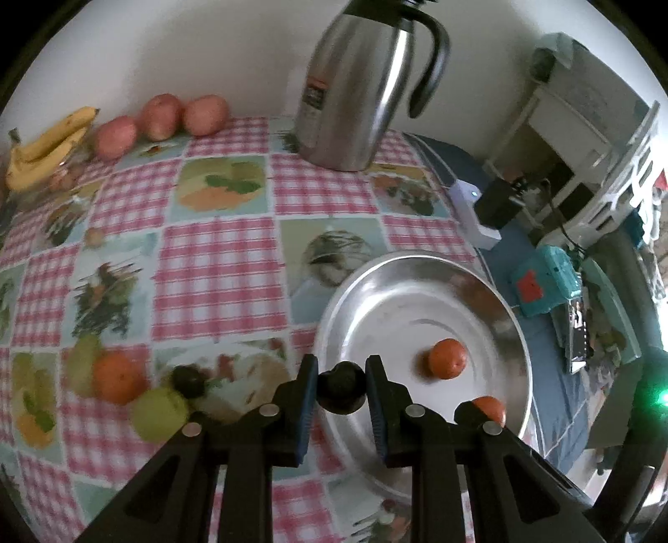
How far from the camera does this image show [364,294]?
0.225m

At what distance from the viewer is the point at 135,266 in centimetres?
19.5

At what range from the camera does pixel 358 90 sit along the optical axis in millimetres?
225

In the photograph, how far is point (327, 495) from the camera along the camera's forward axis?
0.157 meters

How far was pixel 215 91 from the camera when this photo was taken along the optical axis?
0.288 m

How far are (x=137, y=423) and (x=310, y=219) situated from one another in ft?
0.825

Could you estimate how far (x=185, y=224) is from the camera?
22.9cm

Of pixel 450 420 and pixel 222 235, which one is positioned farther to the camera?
pixel 222 235

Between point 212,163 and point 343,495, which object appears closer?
point 343,495

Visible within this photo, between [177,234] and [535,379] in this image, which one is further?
[535,379]

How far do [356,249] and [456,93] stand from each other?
1.436 ft

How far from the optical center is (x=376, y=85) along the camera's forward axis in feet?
0.725

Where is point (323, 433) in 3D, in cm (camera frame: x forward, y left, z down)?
(18.1, 1.2, 11.0)

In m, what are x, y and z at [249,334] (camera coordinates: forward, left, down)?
(0.202, 0.074, 0.033)

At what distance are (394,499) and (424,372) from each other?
0.122 meters

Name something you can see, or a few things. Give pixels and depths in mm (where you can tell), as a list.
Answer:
- steel plate [376, 293]: 237 mm
- small dark round fruit [341, 391]: 111 mm
- orange [117, 376]
- steel thermos jug [355, 92]: 227 mm

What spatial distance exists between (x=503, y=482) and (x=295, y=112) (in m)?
0.513

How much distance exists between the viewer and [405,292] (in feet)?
0.831
